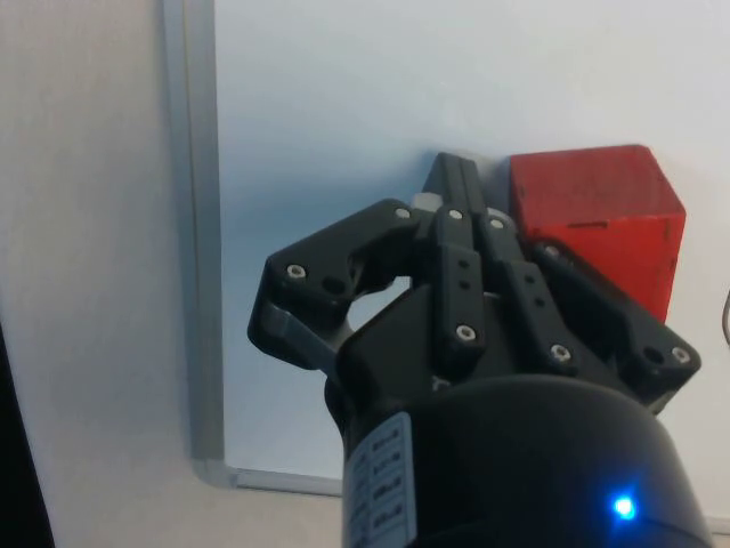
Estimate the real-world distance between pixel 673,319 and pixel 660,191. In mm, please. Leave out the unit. 97
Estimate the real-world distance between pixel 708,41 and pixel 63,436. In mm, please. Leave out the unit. 366
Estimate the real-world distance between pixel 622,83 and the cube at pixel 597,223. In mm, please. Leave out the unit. 59
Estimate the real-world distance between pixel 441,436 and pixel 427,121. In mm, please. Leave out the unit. 169
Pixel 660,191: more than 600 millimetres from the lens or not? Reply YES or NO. NO.
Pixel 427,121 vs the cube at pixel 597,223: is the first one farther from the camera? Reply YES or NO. YES.
